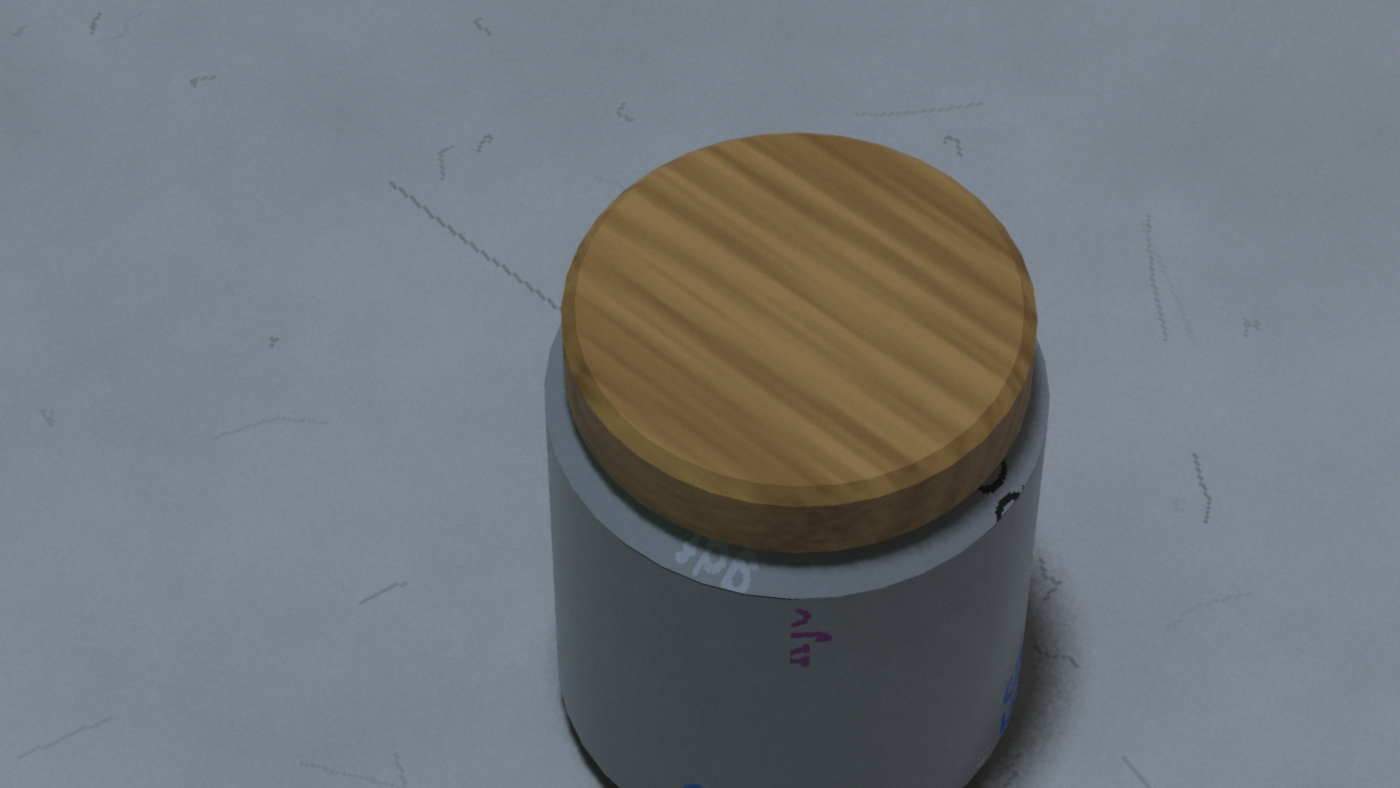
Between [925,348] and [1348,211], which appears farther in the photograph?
[1348,211]

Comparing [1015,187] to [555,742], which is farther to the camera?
[1015,187]

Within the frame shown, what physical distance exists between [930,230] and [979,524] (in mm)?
43

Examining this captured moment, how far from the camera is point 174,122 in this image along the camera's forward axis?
727 millimetres

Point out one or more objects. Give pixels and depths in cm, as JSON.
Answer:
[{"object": "jar", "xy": [794, 471], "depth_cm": 56.4}]

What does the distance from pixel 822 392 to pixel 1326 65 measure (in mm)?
198

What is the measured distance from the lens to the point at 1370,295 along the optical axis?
70.3 cm

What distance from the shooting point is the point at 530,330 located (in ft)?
2.293

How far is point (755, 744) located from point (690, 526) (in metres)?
0.048

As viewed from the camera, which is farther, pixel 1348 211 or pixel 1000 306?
pixel 1348 211

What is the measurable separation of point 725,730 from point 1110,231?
5.84 inches

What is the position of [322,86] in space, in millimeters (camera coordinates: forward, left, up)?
(732, 67, 55)

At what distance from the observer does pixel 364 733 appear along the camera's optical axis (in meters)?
0.650

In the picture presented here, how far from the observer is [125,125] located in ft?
2.384

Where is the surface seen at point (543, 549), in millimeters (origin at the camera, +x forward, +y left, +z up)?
(671, 26, -25)

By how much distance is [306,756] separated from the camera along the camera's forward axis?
2.124ft

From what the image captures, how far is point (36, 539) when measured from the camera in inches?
26.48

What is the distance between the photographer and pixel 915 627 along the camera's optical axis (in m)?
0.588
